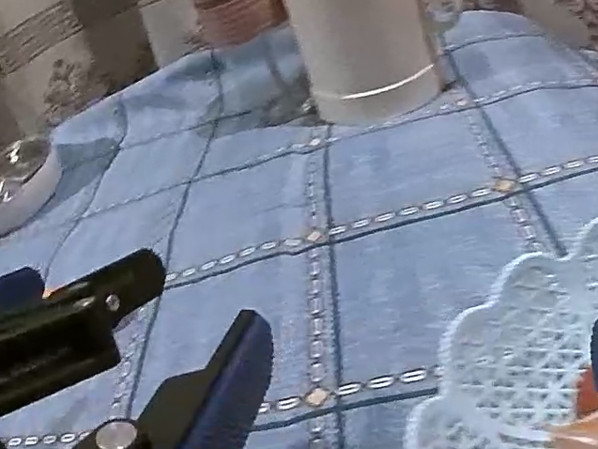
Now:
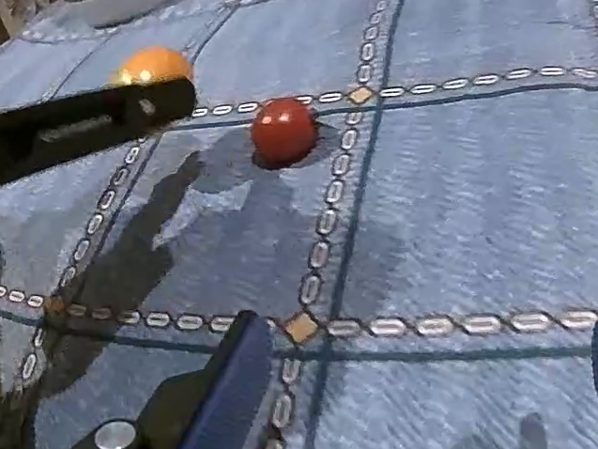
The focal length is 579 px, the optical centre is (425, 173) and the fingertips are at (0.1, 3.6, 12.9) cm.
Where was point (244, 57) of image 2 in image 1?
[80, 263]
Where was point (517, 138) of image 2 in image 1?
[240, 298]
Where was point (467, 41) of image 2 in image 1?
[220, 231]
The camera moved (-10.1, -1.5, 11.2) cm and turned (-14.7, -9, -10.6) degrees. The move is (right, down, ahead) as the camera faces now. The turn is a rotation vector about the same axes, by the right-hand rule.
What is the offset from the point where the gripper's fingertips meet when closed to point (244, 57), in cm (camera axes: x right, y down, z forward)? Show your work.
Same point in image 1: (80, 263)
Lens distortion: too large to triangulate
Depth by eye ~ 32.6 cm
Right of the camera ~ -10.7 cm
Down from the camera ~ -6.8 cm
Offset = (right, down, depth) - fingertips = (-10.7, -6.8, 32.6) - (0.1, 3.6, 12.9) = (-10.8, -10.4, 19.7) cm
If I closed now, would that point be between the fingertips? no
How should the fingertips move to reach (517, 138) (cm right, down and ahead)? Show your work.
Same point in image 1: (240, 298)
Lens distortion: too large to triangulate
Depth by eye ~ 24.2 cm
Right of the camera = (x - centre x) * depth / focal length = (517 - 425) * 24.2 / 579 = 3.8 cm
Down from the camera = (y - centre y) * depth / focal length = (138 - 173) * 24.2 / 579 = -1.5 cm
Offset = (right, down, depth) - fingertips = (3.8, -1.5, 24.2) - (0.1, 3.6, 12.9) = (3.7, -5.1, 11.3) cm
If I closed now, would that point be between the fingertips? no
